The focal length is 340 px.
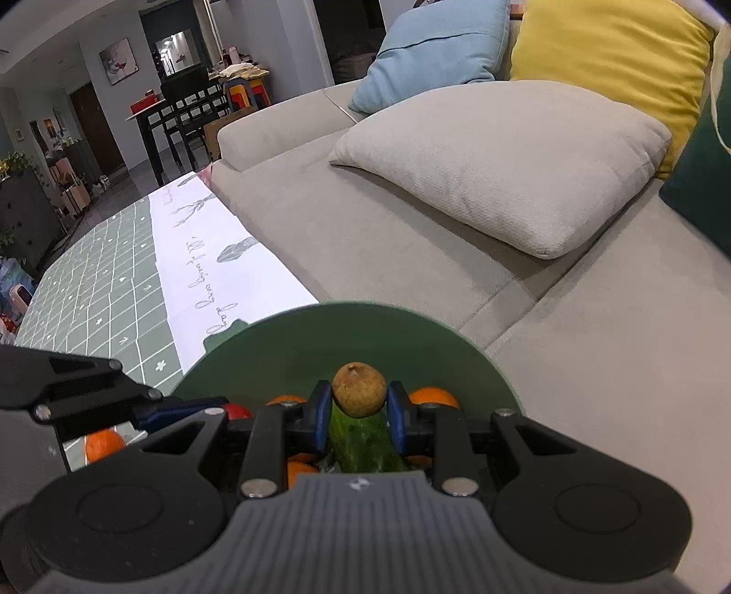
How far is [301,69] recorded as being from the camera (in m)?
1.912

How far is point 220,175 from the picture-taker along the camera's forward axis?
768mm

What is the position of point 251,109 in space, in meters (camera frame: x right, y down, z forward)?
(-0.822, -1.478, 2.142)

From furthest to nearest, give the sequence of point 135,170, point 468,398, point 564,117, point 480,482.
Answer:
point 135,170 → point 564,117 → point 468,398 → point 480,482

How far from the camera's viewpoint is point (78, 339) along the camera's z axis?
1.267 ft

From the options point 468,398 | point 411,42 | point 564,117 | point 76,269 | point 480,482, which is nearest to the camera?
point 480,482

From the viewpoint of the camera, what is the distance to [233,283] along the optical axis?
381mm

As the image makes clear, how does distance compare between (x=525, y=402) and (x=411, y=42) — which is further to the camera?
(x=411, y=42)

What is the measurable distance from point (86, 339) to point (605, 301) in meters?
0.630

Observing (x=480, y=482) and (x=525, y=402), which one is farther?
(x=525, y=402)

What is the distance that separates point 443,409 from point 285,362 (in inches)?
5.35

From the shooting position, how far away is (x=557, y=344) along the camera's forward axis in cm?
23.1

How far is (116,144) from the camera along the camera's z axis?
339.2cm

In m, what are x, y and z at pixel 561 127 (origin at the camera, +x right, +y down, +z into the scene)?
(0.231, -0.210, 0.305)

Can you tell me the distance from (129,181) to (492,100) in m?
4.563

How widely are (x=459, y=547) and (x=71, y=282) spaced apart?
0.829 metres

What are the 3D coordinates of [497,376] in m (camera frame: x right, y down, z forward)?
(0.061, 0.030, 0.144)

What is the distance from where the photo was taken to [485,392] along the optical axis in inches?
5.96

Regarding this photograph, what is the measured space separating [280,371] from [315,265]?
0.597ft

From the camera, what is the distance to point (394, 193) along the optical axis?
438 millimetres

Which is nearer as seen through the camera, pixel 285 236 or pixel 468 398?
pixel 468 398

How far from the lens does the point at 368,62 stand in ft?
8.903

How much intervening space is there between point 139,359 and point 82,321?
0.744ft
